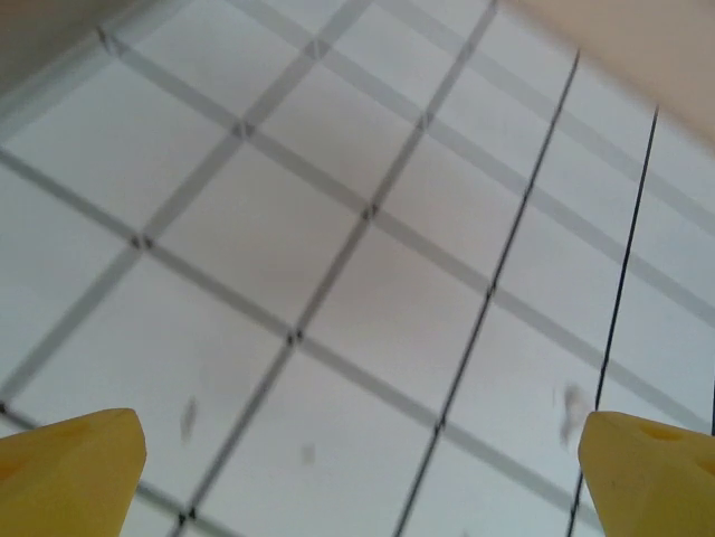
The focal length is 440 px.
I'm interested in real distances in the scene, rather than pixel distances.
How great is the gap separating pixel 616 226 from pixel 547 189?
6.9 cm

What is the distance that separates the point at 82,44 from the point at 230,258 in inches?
6.69

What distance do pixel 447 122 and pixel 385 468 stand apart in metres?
0.258

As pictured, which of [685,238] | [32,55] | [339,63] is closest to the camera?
[32,55]

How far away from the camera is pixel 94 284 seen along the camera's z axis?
22.9cm

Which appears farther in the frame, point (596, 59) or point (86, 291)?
point (596, 59)

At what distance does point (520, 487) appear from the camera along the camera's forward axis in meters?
0.263

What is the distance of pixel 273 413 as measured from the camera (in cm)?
23.4

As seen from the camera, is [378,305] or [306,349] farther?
[378,305]

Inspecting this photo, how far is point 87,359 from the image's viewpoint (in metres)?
0.216

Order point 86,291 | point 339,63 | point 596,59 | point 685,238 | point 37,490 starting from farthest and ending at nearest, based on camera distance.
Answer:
point 596,59, point 685,238, point 339,63, point 86,291, point 37,490

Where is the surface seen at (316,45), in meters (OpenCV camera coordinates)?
(-0.030, -0.173, 0.337)

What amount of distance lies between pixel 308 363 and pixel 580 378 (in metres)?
0.191

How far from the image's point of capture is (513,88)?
0.392 metres

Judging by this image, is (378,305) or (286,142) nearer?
(378,305)

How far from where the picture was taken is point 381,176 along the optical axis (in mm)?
312

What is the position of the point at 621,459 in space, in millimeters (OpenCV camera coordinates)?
(46, 32, 75)

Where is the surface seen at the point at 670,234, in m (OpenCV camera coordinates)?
(0.281, -0.033, 0.390)

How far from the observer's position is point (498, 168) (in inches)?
13.84

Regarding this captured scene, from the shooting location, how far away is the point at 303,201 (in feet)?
0.935

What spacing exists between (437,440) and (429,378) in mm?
35

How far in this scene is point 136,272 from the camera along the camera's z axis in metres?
0.238

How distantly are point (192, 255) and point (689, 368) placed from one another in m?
0.372
